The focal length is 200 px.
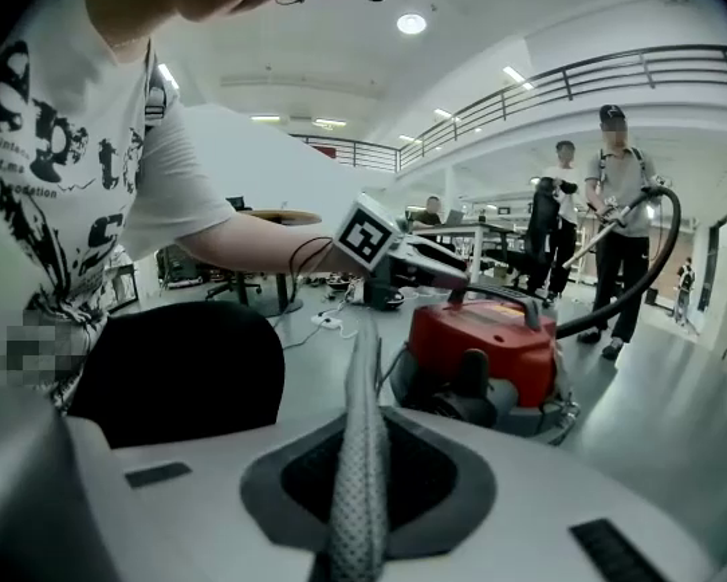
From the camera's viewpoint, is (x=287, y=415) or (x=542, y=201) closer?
(x=287, y=415)

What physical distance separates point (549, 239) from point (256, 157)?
4.184 m

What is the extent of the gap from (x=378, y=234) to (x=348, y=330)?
105.4 centimetres

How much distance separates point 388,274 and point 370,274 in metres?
0.027

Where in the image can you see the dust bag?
(361,437)

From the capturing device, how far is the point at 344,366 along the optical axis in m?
0.884

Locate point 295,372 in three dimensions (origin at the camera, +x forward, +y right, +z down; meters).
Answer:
(0.842, -0.308, 0.361)

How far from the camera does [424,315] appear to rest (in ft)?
0.877

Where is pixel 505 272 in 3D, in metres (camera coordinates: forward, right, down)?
(3.457, 2.765, -0.396)

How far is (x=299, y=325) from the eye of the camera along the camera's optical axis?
1.351 m

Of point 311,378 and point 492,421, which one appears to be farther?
point 311,378

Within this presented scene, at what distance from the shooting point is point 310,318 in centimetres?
147.2

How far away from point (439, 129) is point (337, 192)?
3659 mm

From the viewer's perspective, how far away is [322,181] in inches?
153.71

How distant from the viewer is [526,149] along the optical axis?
2.536m

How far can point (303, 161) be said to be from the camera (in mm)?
3542

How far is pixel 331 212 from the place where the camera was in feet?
13.679

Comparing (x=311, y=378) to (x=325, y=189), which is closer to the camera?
(x=311, y=378)
